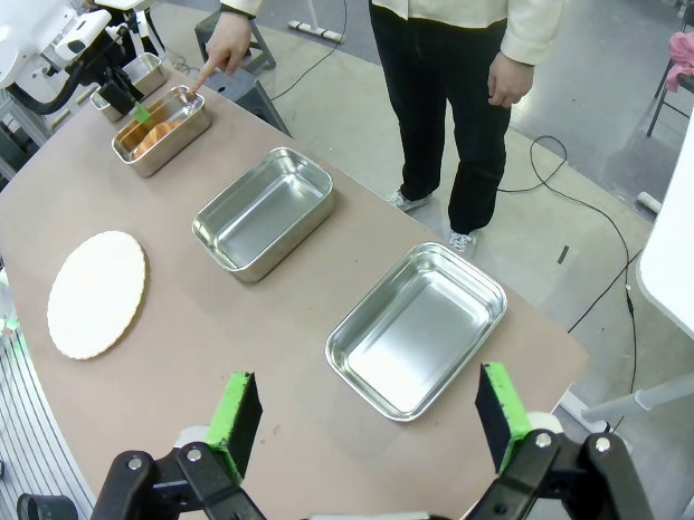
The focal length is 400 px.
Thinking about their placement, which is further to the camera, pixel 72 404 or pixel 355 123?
pixel 355 123

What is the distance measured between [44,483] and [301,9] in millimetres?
3084

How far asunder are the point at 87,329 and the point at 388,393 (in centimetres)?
46.4

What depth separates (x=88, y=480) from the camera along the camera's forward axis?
42.9 cm

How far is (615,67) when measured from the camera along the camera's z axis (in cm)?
184.1

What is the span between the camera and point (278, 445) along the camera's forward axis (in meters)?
0.43

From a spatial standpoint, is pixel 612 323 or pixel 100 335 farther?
pixel 612 323

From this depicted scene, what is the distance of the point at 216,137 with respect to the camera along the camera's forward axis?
27.07 inches

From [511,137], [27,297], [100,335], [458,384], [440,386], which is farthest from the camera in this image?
[511,137]

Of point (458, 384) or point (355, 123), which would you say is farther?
point (355, 123)

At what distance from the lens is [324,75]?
7.038ft

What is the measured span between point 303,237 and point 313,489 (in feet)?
1.05

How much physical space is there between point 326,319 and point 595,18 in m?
2.98

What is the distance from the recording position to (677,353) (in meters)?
1.12

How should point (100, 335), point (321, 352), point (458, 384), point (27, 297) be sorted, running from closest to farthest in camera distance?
point (458, 384), point (321, 352), point (100, 335), point (27, 297)

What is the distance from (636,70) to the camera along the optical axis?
5.939 feet

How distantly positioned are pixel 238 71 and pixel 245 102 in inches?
8.18

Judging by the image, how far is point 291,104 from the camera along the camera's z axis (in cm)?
207.0

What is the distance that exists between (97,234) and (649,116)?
2.43 m

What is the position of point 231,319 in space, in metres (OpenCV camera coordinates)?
(-0.152, 0.079, 0.514)

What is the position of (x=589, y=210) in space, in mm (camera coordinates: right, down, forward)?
(1008, -211, 1463)

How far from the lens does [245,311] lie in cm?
51.6

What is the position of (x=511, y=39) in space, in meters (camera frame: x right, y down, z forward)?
(0.281, -0.380, 0.581)
